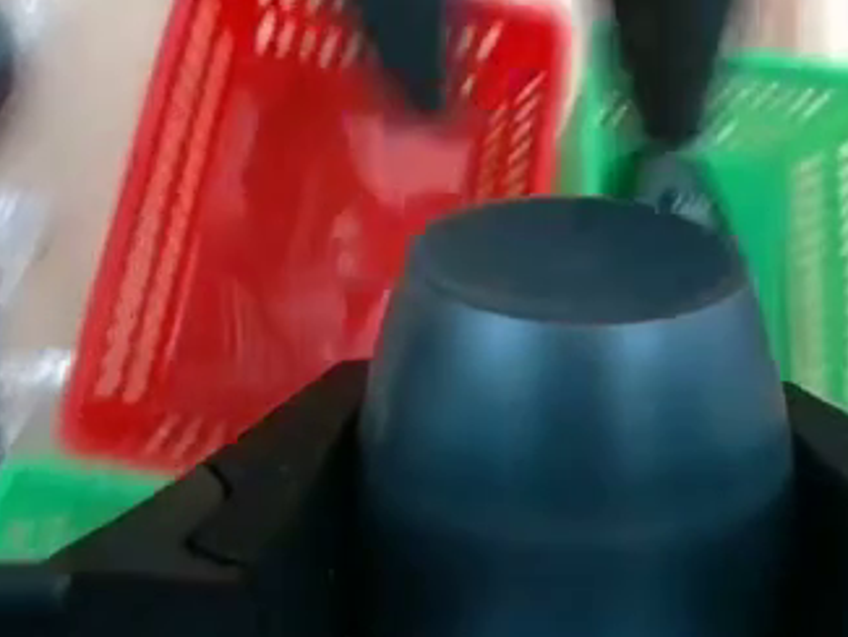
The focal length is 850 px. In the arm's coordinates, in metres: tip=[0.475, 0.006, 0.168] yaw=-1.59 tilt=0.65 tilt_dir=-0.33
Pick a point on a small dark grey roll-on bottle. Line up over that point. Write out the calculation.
Small dark grey roll-on bottle: at (575, 476)
Going straight down, the gripper lands at: (549, 391)
Offset right in the image ≈ -0.011 m (as if seen from straight overhead; perspective puts the point's pixel right of the landing spot)
Offset up in the image ≈ -0.010 m
Image right, in the arm's axes = (cos(yaw), sin(yaw)) = (cos(-1.59), sin(-1.59)) = (-0.019, -1.000)
Image up, in the arm's axes = (-sin(yaw), cos(yaw)) = (1.000, -0.019)
Move = offset right × image right + offset up × image up = -0.011 × (-0.019, -1.000) + (-0.010) × (1.000, -0.019) = (-0.010, 0.011) m
New position = tip + move = (0.475, 0.006) + (-0.010, 0.011) = (0.465, 0.017) m
Distance to move = √((-0.010)² + 0.011²) = 0.015 m
Lined up to begin with (within 0.02 m)? 0.015 < 0.02, so yes
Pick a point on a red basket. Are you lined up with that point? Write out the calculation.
Red basket: at (290, 178)
Going straight down, the gripper lands at: (549, 391)
Offset right in the image ≈ -0.032 m
Offset up in the image ≈ 0.085 m
Image right, in the arm's axes = (cos(yaw), sin(yaw)) = (cos(-1.59), sin(-1.59)) = (-0.019, -1.000)
Image up, in the arm's axes = (-sin(yaw), cos(yaw)) = (1.000, -0.019)
Move = offset right × image right + offset up × image up = -0.032 × (-0.019, -1.000) + 0.085 × (1.000, -0.019) = (0.086, 0.030) m
New position = tip + move = (0.475, 0.006) + (0.086, 0.030) = (0.561, 0.036) m
Distance to move = √(0.086² + 0.030²) = 0.091 m
Lined up (within 0.02 m)? 0.091 ≥ 0.02, so no
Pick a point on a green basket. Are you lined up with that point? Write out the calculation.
Green basket: at (807, 124)
Going straight down, the gripper lands at: (549, 391)
Offset right in the image ≈ 0.146 m
Offset up in the image ≈ 0.110 m
Image right, in the arm's axes = (cos(yaw), sin(yaw)) = (cos(-1.59), sin(-1.59)) = (-0.019, -1.000)
Image up, in the arm's axes = (-sin(yaw), cos(yaw)) = (1.000, -0.019)
Move = offset right × image right + offset up × image up = 0.146 × (-0.019, -1.000) + 0.110 × (1.000, -0.019) = (0.107, -0.148) m
New position = tip + move = (0.475, 0.006) + (0.107, -0.148) = (0.582, -0.142) m
Distance to move = √(0.107² + (-0.148)²) = 0.183 m
Lined up (within 0.02 m)? 0.183 ≥ 0.02, so no
